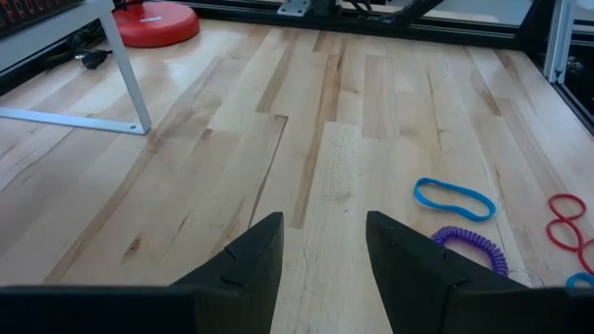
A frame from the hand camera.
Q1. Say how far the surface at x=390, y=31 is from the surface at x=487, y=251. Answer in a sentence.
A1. The vector from the surface at x=390, y=31 to the surface at x=487, y=251 has a length of 44 cm.

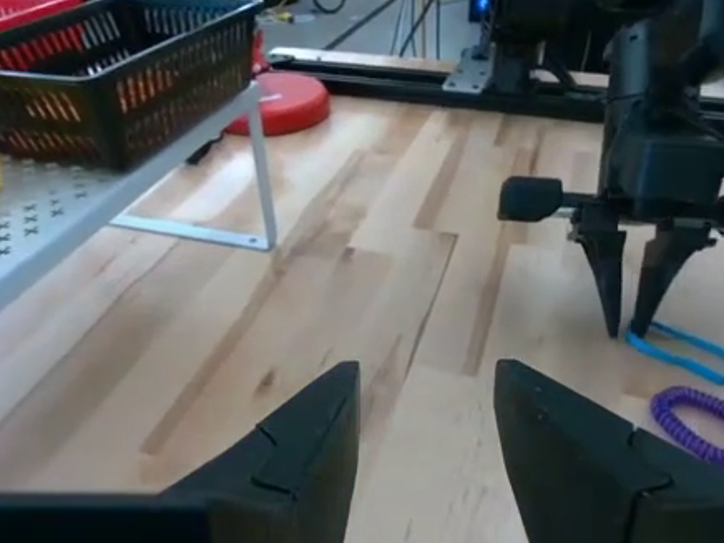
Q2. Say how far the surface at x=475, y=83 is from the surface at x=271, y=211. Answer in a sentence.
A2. The vector from the surface at x=475, y=83 to the surface at x=271, y=211 has a length of 38 cm.

